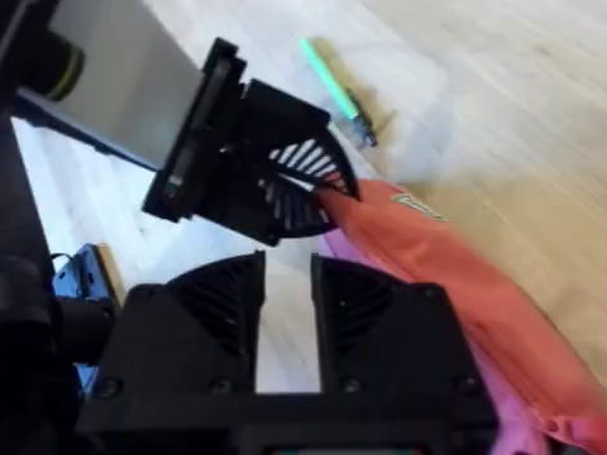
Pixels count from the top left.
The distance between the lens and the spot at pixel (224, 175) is 0.261 m.
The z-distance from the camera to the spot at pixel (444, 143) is 0.361 m.
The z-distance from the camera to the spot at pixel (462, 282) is 0.265 m.
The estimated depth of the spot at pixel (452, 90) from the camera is 0.369 m.
